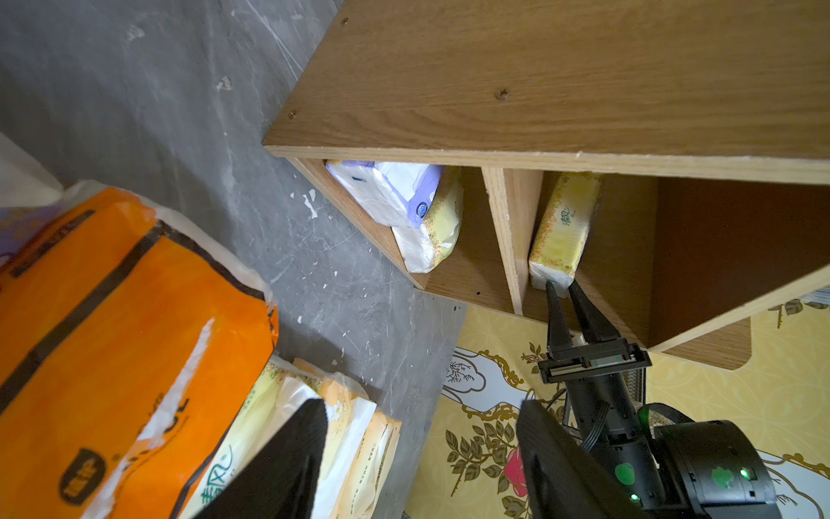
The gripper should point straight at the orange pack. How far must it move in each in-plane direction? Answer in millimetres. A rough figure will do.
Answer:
96 millimeters to the left, 20 millimeters up.
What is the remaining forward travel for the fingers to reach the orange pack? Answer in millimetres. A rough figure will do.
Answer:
15 millimeters.
